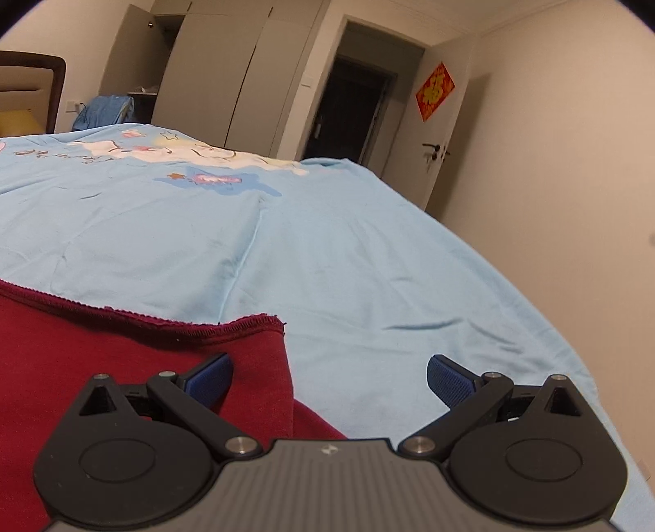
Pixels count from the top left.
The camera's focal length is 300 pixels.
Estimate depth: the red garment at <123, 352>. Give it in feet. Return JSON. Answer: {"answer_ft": 0.4}
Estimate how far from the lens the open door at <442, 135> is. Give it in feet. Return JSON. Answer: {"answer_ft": 6.2}
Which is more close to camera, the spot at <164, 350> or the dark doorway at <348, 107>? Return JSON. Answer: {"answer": "spot at <164, 350>"}
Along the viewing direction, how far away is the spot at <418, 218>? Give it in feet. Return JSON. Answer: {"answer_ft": 2.2}
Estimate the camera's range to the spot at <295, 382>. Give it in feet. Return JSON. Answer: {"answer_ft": 0.6}
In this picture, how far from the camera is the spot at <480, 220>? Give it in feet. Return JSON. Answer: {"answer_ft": 6.3}
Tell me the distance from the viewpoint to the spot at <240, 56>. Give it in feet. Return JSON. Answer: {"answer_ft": 6.9}
